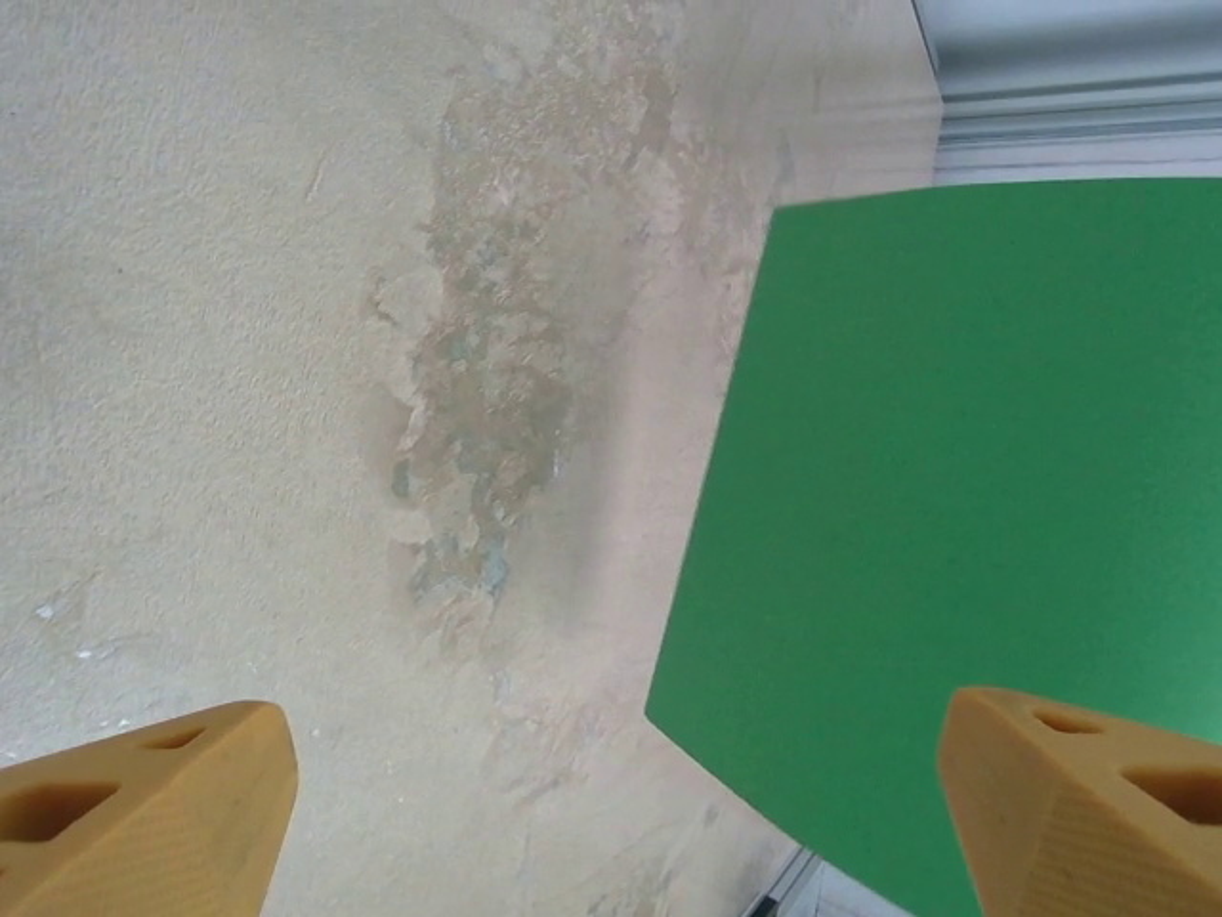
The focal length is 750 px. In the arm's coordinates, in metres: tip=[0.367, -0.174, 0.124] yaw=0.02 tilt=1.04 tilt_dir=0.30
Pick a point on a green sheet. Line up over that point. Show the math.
Green sheet: pixel (871, 574)
Where the gripper would land: (153, 560)
Offset right in the image ≈ 0.134 m
Offset up in the image ≈ -0.024 m
Image right, in the arm's axes = (cos(yaw), sin(yaw)) = (cos(0.02), sin(0.02)) = (1.000, 0.020)
Image up, in the arm's axes = (-sin(yaw), cos(yaw)) = (-0.020, 1.000)
Move = offset right * image right + offset up * image up = 0.134 * (1.000, 0.020) + (-0.024) * (-0.020, 1.000) = (0.134, -0.021) m
Goal = tip + move = (0.367, -0.174) + (0.134, -0.021) = (0.501, -0.195) m
Length of the move = sqrt(0.134^2 + (-0.021)^2) = 0.136 m
Lined up to begin with (within 0.02 m)? 0.136 >= 0.02, so no
